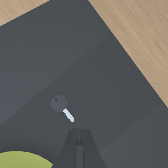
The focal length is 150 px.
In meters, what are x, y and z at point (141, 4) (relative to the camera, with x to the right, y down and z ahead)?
(0.538, -0.740, 1.416)

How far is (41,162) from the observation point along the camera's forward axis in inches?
7.77

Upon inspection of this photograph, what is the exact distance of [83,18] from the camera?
0.259 metres

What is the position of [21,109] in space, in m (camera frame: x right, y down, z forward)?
(-0.093, 0.038, 0.219)

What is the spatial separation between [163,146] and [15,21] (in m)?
0.311

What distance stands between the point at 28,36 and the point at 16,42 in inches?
0.87

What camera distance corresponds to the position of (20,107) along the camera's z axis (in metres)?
0.220

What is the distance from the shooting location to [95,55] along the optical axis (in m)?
0.251

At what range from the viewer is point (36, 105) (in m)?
0.223

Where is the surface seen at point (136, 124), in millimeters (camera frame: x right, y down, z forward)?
(83, 65, 241)

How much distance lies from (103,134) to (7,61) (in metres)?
0.187

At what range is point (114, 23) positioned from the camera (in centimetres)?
134.1

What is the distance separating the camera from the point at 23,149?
0.210 m

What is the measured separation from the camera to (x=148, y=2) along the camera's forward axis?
143.1 centimetres

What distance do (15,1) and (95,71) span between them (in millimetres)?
1345

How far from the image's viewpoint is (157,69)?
1324 millimetres
